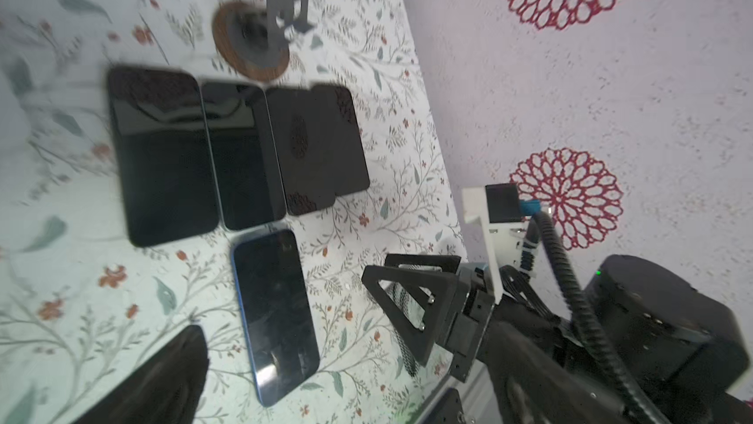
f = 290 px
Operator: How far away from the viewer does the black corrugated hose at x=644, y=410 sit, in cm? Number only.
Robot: 15.6
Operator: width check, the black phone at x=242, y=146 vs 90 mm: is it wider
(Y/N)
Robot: N.
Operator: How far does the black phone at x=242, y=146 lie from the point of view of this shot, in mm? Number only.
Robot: 313
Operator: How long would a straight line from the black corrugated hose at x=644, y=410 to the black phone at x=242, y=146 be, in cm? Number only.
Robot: 34.3
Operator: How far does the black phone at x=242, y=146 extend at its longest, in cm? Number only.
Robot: 14.4
